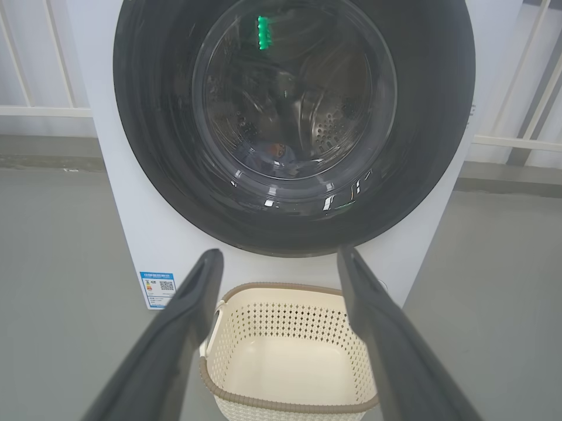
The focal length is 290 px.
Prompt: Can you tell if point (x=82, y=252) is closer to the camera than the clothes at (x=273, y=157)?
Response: No

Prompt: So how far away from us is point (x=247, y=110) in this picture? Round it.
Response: 0.44 metres

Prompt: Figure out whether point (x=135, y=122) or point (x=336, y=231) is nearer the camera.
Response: Point (x=135, y=122)

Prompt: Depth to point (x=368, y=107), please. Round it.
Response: 0.42 metres

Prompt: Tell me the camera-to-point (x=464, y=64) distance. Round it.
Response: 0.34 metres

